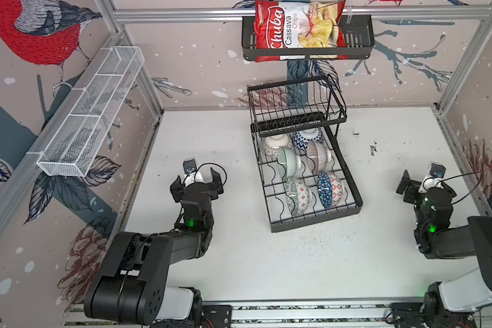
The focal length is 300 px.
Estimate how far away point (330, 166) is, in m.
1.011
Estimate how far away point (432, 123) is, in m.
1.202
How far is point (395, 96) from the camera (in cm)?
123.8
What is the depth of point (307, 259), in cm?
85.0
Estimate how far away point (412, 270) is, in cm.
83.4
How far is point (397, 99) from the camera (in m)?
1.257
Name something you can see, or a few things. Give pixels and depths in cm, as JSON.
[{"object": "orange and blue patterned bowl", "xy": [302, 138], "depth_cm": 104.8}, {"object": "white red dotted bowl", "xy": [275, 143], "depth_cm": 103.3}]
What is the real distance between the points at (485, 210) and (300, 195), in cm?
64.5
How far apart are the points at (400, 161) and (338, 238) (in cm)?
37.9
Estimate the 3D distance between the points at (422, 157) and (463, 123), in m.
0.230
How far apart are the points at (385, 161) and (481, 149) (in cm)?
32.5
